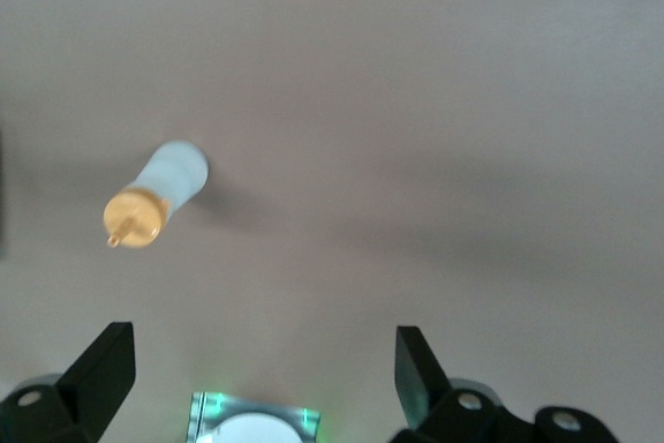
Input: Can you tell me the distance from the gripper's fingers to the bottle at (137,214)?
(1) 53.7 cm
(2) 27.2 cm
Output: 2
